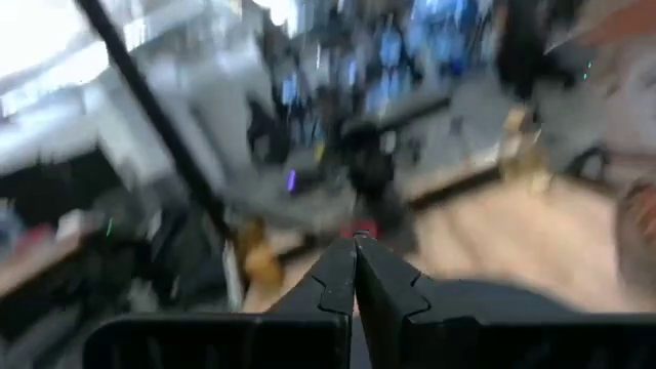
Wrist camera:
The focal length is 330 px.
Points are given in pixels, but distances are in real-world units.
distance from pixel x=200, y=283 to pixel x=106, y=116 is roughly 4109 mm
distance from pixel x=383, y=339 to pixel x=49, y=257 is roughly 2379 mm
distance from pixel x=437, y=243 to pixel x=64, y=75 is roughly 4754 mm
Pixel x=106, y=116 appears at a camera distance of 4052 mm.
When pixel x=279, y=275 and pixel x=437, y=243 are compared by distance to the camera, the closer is pixel x=437, y=243.
